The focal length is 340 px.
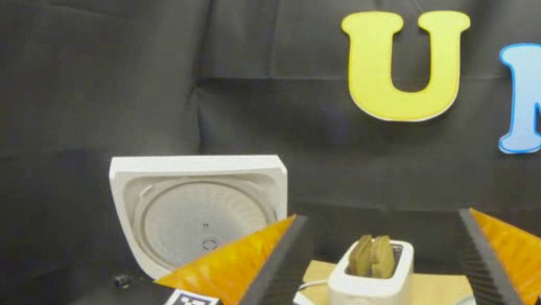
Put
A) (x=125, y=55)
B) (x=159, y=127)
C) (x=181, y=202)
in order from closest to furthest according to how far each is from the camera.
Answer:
(x=181, y=202), (x=125, y=55), (x=159, y=127)

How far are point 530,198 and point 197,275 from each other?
870 millimetres

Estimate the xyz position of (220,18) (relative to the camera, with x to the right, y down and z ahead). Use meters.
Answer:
(-0.199, -0.514, 1.085)

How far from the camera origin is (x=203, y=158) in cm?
47.1

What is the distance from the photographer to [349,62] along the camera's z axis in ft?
2.848

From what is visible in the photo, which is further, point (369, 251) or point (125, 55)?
point (125, 55)

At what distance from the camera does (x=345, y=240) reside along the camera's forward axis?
0.965m

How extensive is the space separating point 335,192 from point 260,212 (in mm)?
464

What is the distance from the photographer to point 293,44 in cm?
95.5

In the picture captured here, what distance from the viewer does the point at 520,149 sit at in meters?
0.659

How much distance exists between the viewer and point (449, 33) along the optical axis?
709 mm

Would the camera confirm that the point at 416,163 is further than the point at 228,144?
No

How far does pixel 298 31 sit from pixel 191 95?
0.451m

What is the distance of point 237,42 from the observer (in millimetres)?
1056

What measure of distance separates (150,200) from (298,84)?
63.8 cm

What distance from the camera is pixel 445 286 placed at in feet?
2.400

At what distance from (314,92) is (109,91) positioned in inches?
24.50

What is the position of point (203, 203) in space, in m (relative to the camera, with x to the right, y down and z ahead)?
(-0.103, 0.088, 0.490)

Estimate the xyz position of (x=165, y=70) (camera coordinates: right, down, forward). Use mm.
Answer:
(-359, -278, 1040)

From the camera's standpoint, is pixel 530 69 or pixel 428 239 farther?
pixel 428 239

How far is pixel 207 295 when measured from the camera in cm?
10.4

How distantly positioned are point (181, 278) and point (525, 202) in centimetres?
87.6

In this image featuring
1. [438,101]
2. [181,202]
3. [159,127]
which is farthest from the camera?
[159,127]
